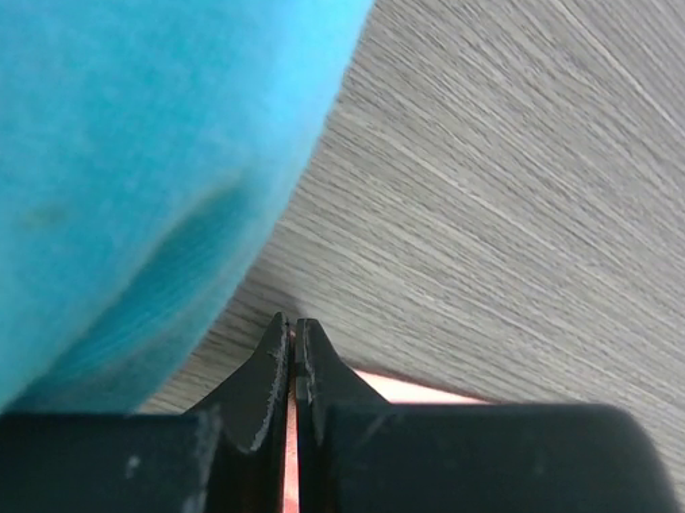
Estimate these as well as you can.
At what distance from the camera does point (680, 153) appear in millimetres? Roughly is fine. Reply in plain English.

Depth: 220 mm.

camera to point (562, 262) distance pls
Use millimetres. Roughly is fine. Reply in plain English.

Looks like 199 mm.

Which has the larger distance to the camera, point (339, 342) or point (587, 58)? Reply in plain English.

Point (587, 58) is farther.

How far apart, point to point, are point (562, 262) and point (569, 258) in millimetres? Roughly is fine. Reply in plain English.

They're about 4 mm apart.

